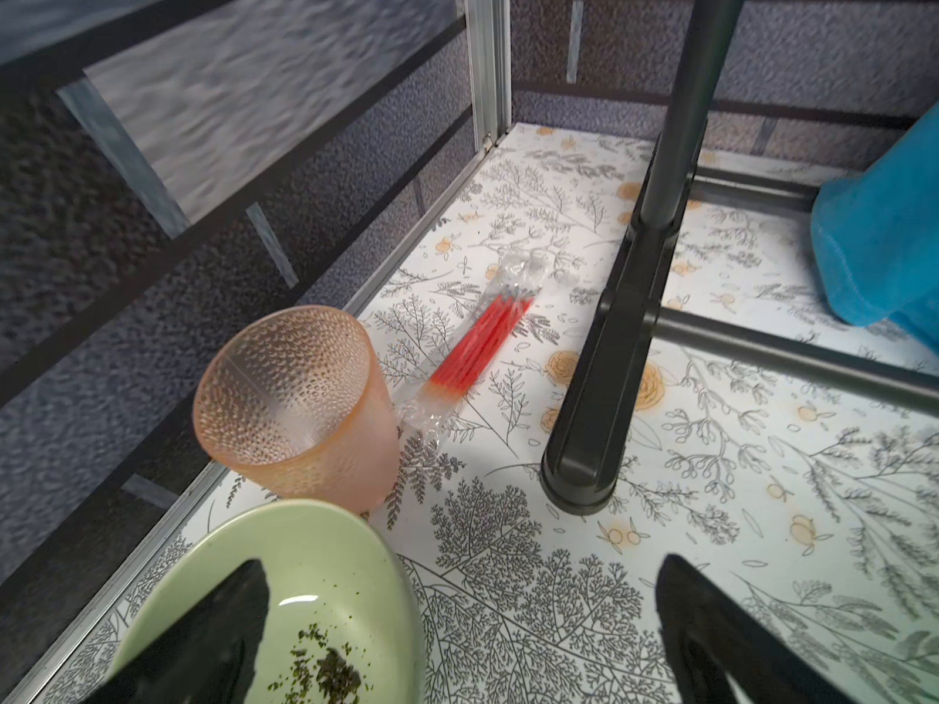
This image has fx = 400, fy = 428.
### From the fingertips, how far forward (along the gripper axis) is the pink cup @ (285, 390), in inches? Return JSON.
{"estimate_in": 4.6}

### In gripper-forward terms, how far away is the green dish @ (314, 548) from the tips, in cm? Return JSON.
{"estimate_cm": 6.4}

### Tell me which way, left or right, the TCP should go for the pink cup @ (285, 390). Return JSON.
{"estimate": "left"}

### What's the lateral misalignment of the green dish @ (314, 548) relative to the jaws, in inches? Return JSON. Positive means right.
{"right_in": -2.6}

